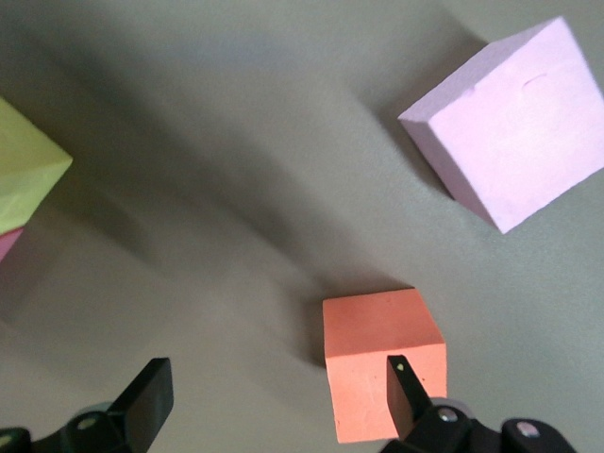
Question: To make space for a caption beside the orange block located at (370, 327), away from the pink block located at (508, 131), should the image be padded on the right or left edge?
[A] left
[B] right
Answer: A

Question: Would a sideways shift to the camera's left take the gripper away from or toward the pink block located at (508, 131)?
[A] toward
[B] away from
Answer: B

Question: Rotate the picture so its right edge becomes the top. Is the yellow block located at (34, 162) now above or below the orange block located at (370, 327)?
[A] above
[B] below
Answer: B

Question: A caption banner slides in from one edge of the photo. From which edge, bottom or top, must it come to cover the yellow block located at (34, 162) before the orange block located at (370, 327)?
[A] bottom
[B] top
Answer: B

